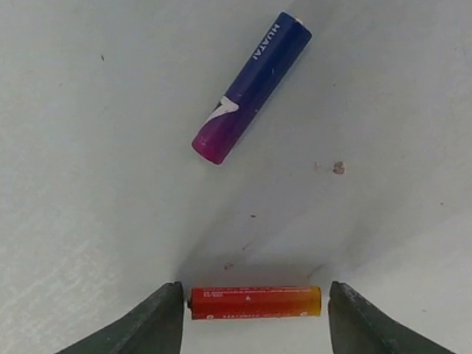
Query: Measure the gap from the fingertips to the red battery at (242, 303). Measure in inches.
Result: 0.2 inches.
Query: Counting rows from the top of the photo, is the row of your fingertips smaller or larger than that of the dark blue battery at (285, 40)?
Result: Larger.
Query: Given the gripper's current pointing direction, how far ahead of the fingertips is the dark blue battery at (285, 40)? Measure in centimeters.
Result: 3.3 centimeters.
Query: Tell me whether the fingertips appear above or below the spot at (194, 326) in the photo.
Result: Above.
